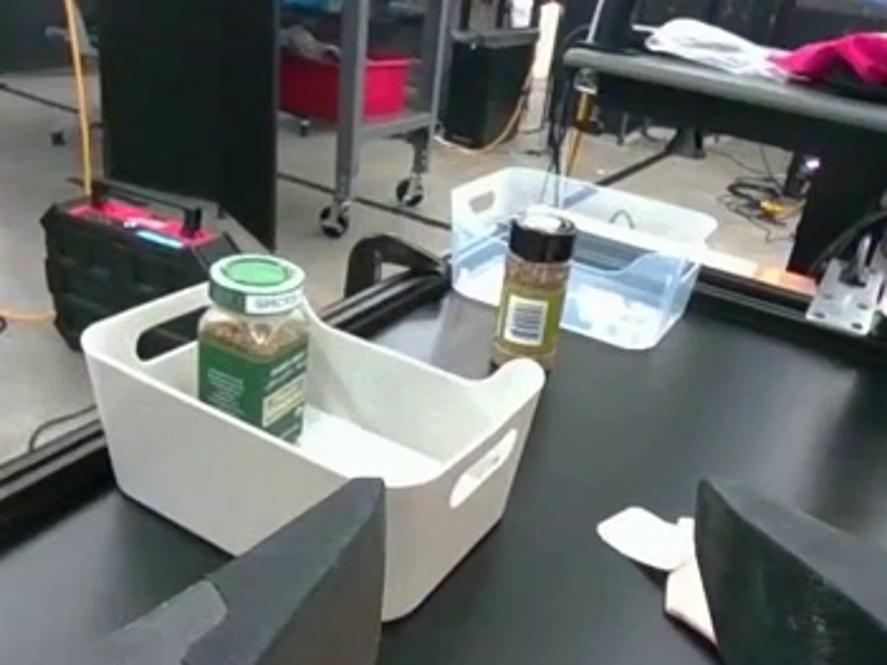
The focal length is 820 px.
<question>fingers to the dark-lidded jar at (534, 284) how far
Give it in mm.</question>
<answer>~439 millimetres.</answer>
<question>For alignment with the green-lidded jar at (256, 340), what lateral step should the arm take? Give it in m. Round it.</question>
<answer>0.11 metres to the left.</answer>
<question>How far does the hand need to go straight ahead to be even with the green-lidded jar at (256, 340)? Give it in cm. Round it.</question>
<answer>~27 centimetres.</answer>
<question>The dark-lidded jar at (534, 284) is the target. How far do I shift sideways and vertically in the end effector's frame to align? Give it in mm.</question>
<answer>31 millimetres to the right; 78 millimetres down.</answer>
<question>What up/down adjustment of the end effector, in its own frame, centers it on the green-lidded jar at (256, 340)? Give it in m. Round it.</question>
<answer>0.07 metres down.</answer>
